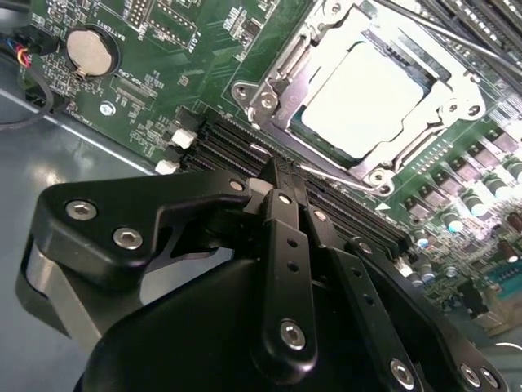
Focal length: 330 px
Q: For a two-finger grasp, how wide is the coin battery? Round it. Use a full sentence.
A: A grasp on the coin battery requires a jaw opening of about 1 in.
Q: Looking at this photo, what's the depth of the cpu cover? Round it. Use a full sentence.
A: In this image, the depth of the cpu cover is roughly 5 in.
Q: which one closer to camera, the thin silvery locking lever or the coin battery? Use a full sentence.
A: Out of the thin silvery locking lever and the coin battery, closest to the camera is the coin battery.
